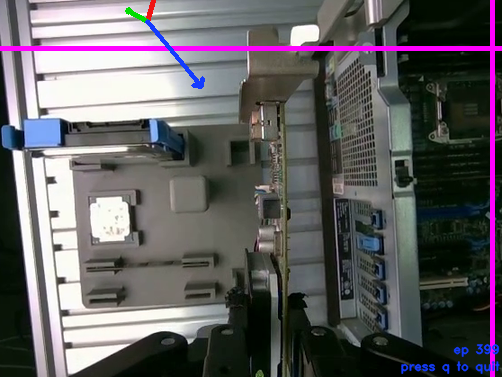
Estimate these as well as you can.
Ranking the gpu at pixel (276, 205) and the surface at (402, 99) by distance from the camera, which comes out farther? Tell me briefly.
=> The surface at (402, 99) is the more distant one.
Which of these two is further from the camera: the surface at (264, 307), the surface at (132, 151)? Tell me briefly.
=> That's the surface at (132, 151).
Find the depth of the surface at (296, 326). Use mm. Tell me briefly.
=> Looks like 118 millimeters.
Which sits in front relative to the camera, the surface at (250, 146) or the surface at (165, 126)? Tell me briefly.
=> It's the surface at (165, 126).
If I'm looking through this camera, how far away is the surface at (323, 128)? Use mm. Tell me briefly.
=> The camera is 406 millimeters from the surface at (323, 128).
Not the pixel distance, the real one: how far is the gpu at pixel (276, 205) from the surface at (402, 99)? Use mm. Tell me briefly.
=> I get 164 millimeters.
